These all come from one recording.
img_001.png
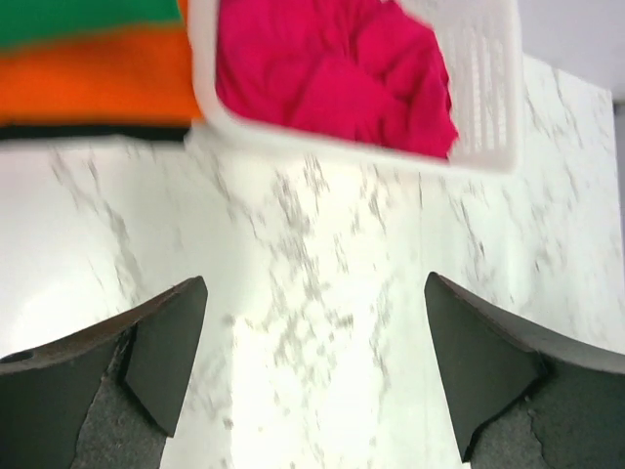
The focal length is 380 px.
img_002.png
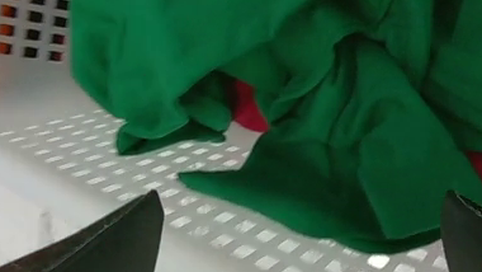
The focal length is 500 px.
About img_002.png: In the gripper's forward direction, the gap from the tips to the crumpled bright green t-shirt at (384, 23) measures 63 millimetres.
